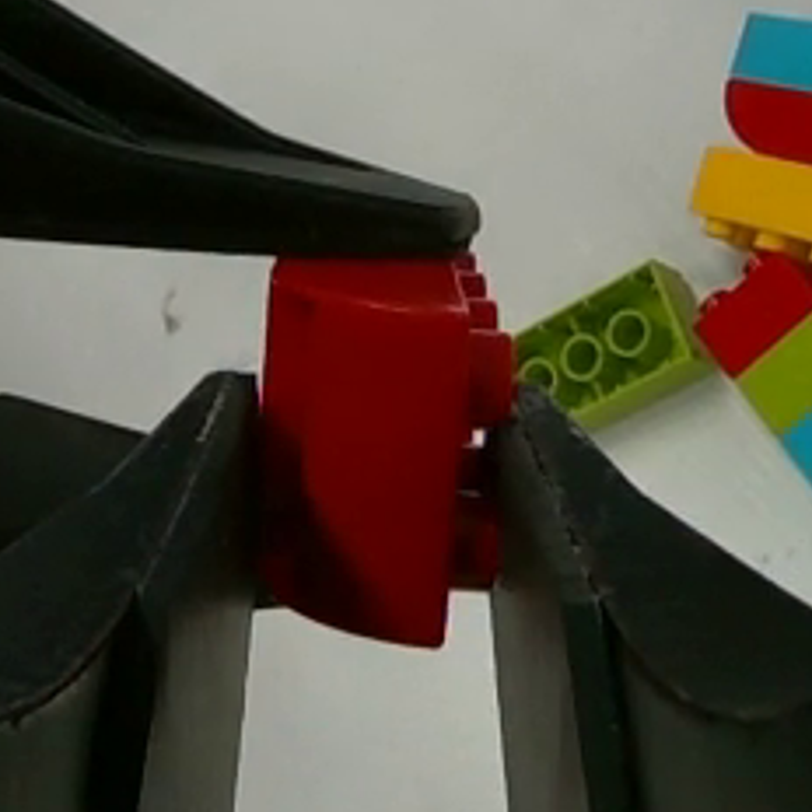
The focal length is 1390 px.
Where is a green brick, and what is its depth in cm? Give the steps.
Position in the image: (621, 348)
Endpoints: (586, 297), (639, 404)
Apparent size = sqrt((639 - 586)^2 + (404 - 297)^2) = 119 px
Physical size ≈ 3.5 cm
Depth = focal length * physical size / apparent size = 1390 * 3.5 / 119 = 40.9 cm
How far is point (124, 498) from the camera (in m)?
0.105
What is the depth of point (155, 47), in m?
0.571
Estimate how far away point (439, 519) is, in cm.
13.1
